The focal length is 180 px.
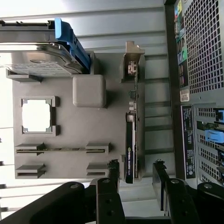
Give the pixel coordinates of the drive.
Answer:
(28,58)

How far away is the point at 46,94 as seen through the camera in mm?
312

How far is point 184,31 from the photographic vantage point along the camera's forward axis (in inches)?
9.80

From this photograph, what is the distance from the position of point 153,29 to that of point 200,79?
0.14 meters

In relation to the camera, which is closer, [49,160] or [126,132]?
[126,132]

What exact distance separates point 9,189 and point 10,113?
0.434 feet

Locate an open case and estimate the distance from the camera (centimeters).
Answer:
(210, 46), 18.0 centimeters

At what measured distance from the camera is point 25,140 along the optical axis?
31.0cm

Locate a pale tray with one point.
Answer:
(80, 135)

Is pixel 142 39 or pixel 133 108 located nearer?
pixel 133 108

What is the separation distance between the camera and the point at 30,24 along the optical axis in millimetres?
159

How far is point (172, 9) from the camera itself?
28.3 centimetres

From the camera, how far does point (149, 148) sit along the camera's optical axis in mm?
309

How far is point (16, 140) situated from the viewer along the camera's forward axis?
31.6 cm

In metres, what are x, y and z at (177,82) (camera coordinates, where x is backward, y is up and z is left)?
(-0.286, 0.047, -0.105)

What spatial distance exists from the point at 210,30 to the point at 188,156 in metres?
0.19

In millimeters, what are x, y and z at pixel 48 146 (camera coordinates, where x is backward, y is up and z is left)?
(-312, -57, 105)

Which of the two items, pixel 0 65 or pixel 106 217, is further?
pixel 0 65

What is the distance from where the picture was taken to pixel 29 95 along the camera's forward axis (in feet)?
1.03

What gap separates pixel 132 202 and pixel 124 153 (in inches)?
3.49

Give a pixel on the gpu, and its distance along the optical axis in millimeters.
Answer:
(130,140), 230 millimeters
